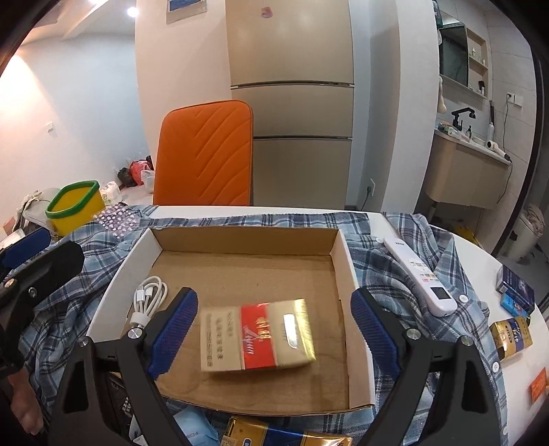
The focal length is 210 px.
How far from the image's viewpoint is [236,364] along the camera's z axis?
13.3cm

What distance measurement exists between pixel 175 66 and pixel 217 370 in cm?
167.3

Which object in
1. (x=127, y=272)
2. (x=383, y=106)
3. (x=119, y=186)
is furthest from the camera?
(x=119, y=186)

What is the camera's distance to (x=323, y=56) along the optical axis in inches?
23.88

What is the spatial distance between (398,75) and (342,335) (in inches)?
43.26

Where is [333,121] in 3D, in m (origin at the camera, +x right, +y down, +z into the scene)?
(0.247, -0.461, 0.779)

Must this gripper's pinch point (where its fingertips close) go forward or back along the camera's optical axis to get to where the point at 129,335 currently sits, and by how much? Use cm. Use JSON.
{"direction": "back", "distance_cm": 6.7}

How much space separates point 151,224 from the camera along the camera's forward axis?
315 mm

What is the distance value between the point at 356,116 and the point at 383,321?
146.5cm

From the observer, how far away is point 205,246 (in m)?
0.253

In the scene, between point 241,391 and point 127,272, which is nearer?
point 241,391

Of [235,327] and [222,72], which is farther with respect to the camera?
[222,72]

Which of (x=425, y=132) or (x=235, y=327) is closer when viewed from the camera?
(x=235, y=327)

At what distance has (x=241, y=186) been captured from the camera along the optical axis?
0.473 m

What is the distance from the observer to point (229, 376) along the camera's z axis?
142 mm

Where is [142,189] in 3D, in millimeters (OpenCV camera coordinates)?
(-1654, -527, 2223)

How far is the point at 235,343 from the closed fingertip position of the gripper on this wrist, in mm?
63

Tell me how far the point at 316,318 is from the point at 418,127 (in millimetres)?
1076

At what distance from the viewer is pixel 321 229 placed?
0.228 metres

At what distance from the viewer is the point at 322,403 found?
4.74 inches

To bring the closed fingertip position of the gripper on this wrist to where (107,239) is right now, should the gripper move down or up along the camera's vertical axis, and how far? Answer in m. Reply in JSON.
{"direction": "up", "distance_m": 0.023}

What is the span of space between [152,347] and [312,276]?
0.613ft

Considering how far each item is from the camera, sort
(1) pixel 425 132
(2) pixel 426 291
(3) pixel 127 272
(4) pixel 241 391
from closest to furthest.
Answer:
(4) pixel 241 391, (2) pixel 426 291, (3) pixel 127 272, (1) pixel 425 132

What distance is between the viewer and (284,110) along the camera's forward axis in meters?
0.773

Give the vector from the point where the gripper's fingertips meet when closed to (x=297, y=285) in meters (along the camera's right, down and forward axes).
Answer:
(0.023, 0.021, 0.088)

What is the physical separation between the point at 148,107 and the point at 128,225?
1.491 metres

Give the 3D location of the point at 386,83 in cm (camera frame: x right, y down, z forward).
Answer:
(60.1, -79.6, 80.7)
